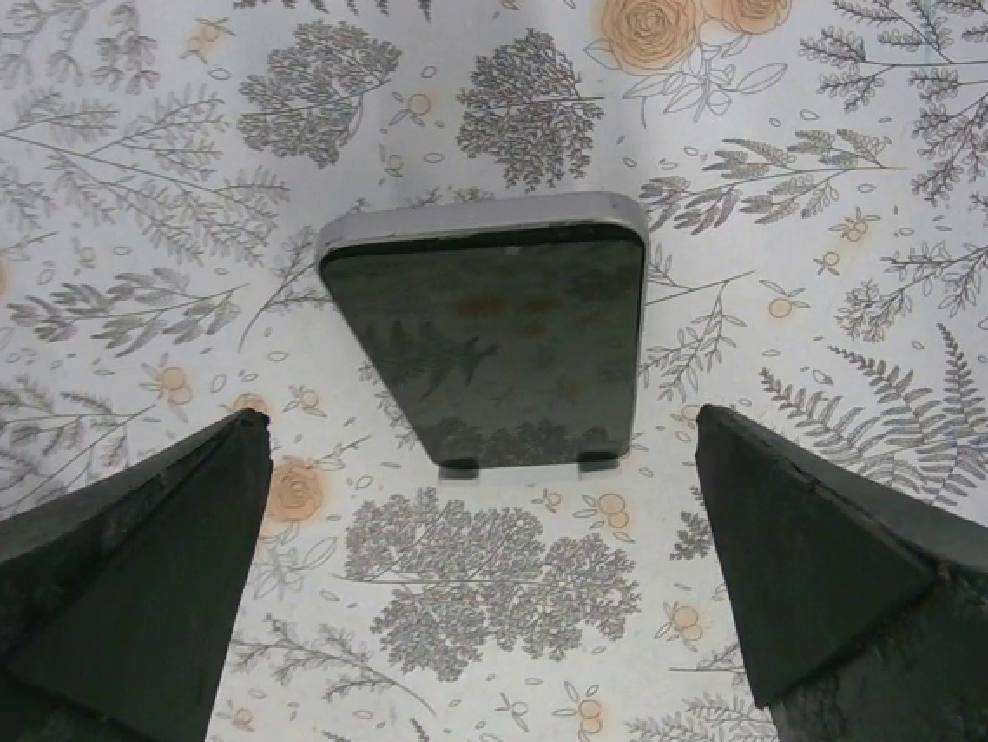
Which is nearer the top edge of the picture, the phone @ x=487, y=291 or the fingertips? The phone @ x=487, y=291 is nearer the top of the picture than the fingertips.
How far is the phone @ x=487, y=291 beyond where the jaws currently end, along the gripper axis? Measured along the approach axis, the fingertips are short of the phone @ x=487, y=291 by 3.1 cm.
